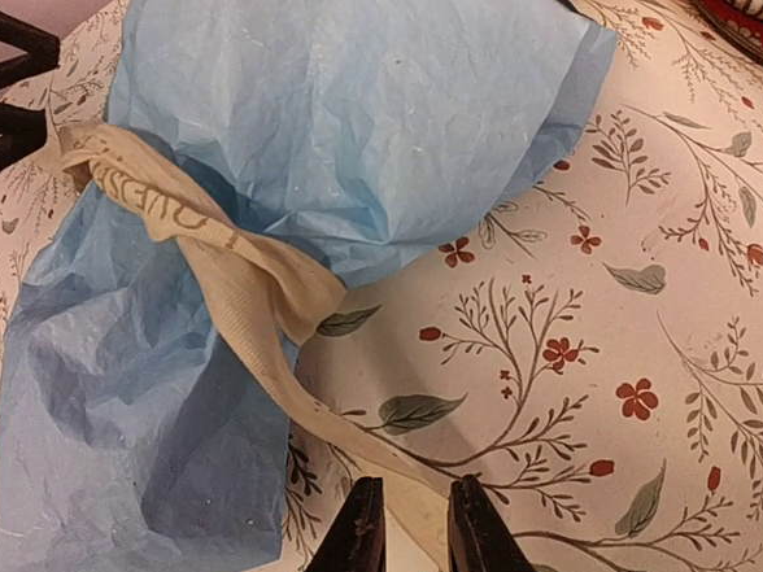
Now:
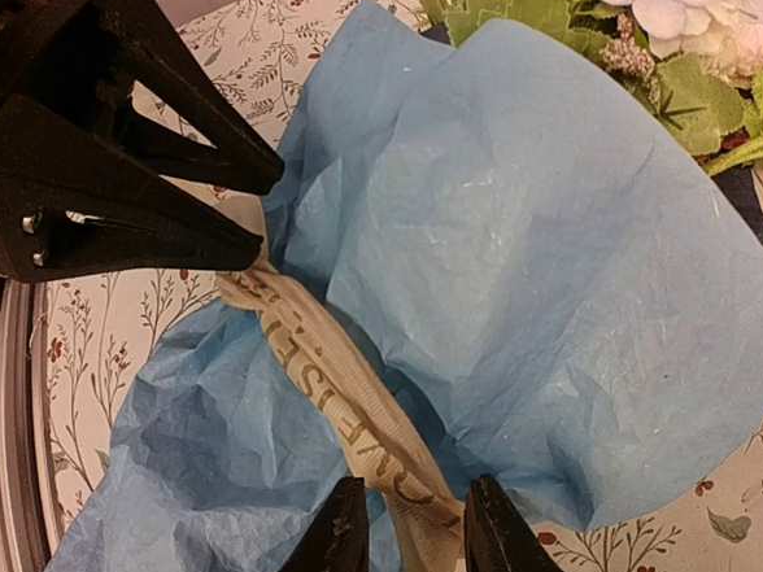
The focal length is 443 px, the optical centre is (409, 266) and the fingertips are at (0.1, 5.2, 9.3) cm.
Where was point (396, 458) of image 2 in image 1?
[175, 199]
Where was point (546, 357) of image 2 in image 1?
[300, 99]
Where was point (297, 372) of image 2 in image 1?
[108, 183]
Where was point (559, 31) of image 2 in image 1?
out of view
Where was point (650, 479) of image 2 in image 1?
[434, 163]
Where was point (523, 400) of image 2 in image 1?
[297, 146]
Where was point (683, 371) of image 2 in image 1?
[415, 51]
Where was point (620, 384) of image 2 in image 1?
[365, 87]
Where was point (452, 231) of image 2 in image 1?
[191, 31]
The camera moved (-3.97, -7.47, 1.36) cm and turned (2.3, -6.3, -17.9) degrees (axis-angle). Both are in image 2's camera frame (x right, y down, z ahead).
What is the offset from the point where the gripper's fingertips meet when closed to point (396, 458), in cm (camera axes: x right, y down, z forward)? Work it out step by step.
In image 1: (175, 199)
Lens distortion: too large to triangulate
Depth by eye ≈ 9.7 cm
Right of the camera ≈ -0.3 cm
Down from the camera ≈ 4.5 cm
Offset = (right, down, depth) - fingertips = (-0.3, 4.5, 9.7) - (0.1, 5.2, 9.3) = (-0.4, -0.7, 0.4) cm
If I closed now, would that point be between the fingertips? maybe
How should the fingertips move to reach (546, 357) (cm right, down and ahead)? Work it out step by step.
In image 1: (300, 99)
Lens distortion: too large to triangulate
Depth by eye ≈ 10.9 cm
Right of the camera = (x - centre x) × depth / focal length = (546 - 409) × 10.9 / 443 = 3.4 cm
Down from the camera = (y - centre y) × depth / focal length = (357 - 266) × 10.9 / 443 = 2.2 cm
Offset = (right, down, depth) - fingertips = (3.4, 2.2, 10.9) - (0.1, 5.2, 9.3) = (3.3, -3.0, 1.6) cm
If I closed now, would that point be between the fingertips? no
